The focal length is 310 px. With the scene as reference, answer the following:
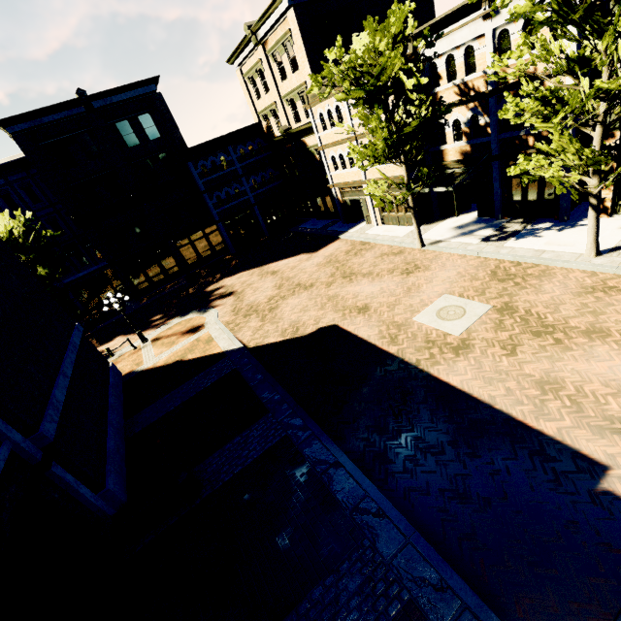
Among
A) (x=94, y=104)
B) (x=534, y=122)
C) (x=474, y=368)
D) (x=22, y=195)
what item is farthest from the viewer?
(x=22, y=195)

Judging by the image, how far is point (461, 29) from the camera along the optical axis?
1382 cm

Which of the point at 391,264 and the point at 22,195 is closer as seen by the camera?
the point at 391,264

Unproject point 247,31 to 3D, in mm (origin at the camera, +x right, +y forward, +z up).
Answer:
(-4652, 23078, 20734)

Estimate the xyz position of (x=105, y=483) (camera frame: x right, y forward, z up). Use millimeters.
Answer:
(-6176, 9344, -5212)

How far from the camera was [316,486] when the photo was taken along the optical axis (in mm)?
7953

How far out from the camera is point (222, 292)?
2289 cm

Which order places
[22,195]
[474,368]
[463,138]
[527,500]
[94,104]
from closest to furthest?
[527,500] → [474,368] → [463,138] → [94,104] → [22,195]

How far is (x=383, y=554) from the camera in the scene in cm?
626

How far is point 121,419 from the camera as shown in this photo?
43.3ft

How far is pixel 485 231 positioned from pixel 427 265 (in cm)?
384

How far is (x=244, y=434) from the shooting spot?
33.7ft

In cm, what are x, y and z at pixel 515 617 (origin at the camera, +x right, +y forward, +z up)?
(335, 507, -502)

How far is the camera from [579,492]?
6133 millimetres

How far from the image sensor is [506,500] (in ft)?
21.1

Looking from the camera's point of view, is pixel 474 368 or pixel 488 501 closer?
pixel 488 501

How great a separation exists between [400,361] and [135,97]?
29005 millimetres

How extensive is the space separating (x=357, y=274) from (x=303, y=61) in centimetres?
1546

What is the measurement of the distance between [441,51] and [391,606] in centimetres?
2066

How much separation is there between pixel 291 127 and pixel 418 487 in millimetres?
27789

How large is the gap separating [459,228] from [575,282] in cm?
774

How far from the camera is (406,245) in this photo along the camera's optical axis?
18.5m

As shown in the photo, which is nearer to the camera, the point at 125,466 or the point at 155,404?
the point at 125,466
